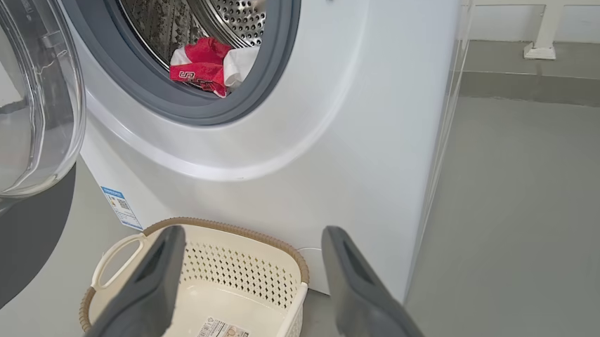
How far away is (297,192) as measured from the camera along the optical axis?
427 mm

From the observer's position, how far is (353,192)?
393 mm

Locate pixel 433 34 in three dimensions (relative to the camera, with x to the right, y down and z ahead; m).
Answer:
(0.095, -0.097, 0.281)

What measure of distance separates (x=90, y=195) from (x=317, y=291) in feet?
2.204

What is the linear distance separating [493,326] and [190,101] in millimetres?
528

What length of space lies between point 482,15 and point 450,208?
2.350 feet

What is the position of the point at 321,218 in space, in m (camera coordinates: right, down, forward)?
(0.026, 0.064, 0.437)

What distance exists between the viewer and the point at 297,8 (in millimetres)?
326

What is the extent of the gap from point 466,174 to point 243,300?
53.7 cm

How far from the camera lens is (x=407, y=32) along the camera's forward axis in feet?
0.941

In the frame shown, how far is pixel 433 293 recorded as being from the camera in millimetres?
555

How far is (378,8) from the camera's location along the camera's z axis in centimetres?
28.4

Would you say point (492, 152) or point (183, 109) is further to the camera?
point (492, 152)

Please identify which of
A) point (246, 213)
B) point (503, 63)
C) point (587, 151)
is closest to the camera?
point (246, 213)

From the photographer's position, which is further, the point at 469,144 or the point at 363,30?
the point at 469,144

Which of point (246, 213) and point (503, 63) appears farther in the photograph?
point (503, 63)

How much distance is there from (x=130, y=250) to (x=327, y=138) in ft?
1.160

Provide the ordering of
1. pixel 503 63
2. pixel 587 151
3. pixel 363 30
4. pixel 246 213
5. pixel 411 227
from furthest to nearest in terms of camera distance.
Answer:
1. pixel 503 63
2. pixel 587 151
3. pixel 246 213
4. pixel 411 227
5. pixel 363 30

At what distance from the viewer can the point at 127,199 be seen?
0.616 metres

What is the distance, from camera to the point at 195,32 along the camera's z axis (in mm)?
524

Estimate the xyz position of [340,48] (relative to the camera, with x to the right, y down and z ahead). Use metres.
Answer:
(0.034, -0.104, 0.325)

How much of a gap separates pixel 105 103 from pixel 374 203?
0.416 metres

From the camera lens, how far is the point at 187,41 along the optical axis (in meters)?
0.522
